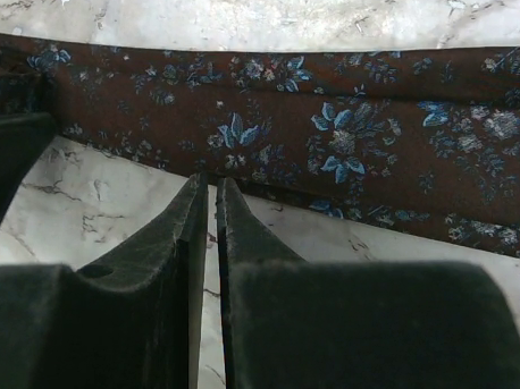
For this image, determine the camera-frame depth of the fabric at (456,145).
12.9 cm.
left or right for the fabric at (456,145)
Right.
